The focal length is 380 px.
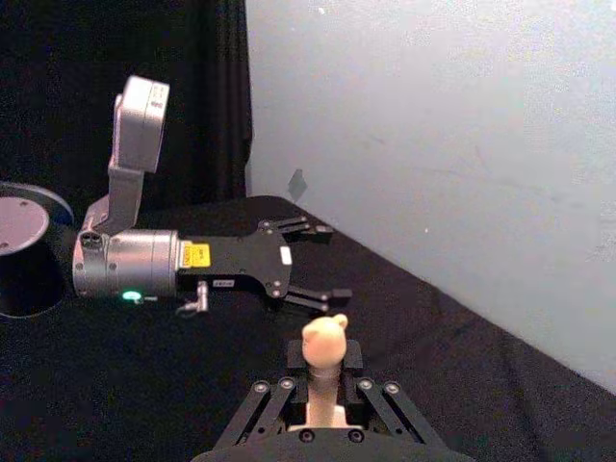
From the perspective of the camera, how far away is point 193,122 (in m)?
0.891

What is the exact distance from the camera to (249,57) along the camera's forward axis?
34.18 inches

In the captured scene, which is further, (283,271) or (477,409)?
(477,409)

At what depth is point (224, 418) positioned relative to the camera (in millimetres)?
333

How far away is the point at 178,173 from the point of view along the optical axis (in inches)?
35.97

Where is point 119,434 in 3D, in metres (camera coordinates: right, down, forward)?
(-0.152, 0.167, 0.308)

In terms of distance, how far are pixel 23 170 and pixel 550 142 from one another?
90.1cm

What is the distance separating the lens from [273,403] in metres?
0.123

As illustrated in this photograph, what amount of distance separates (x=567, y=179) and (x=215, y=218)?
0.559 metres

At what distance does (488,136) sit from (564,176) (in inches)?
3.84

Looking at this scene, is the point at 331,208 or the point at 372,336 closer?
the point at 372,336

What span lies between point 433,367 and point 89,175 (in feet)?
2.565

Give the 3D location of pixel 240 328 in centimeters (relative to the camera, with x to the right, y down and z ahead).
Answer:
(-7.7, 11.5, 44.6)

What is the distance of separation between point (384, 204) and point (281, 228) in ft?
0.959

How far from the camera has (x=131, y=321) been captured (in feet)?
1.435

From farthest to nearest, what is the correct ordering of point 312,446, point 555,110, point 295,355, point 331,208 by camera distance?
point 331,208, point 555,110, point 295,355, point 312,446

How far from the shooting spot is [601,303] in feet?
1.282

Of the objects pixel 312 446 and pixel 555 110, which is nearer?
pixel 312 446

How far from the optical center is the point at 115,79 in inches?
30.67

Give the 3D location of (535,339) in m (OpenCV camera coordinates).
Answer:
(0.278, 0.131, 0.454)

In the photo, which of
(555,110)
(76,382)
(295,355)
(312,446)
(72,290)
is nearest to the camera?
(312,446)

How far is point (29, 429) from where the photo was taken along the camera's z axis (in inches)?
11.94

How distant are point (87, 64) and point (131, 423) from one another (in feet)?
2.342
